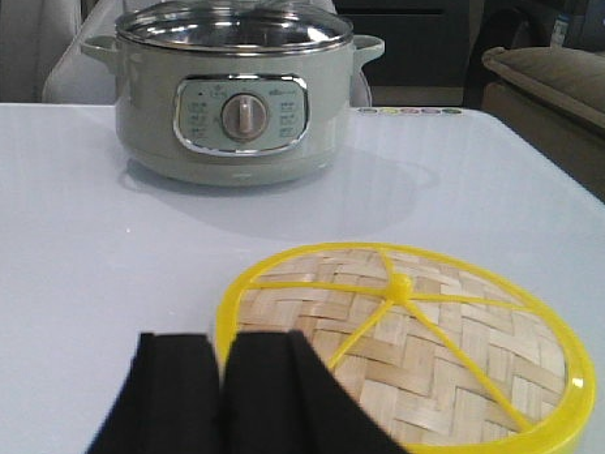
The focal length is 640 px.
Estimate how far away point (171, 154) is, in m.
0.596
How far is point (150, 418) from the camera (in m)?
0.090
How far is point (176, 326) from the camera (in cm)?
43.1
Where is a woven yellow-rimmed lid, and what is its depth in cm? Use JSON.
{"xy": [460, 364], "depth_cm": 34.9}
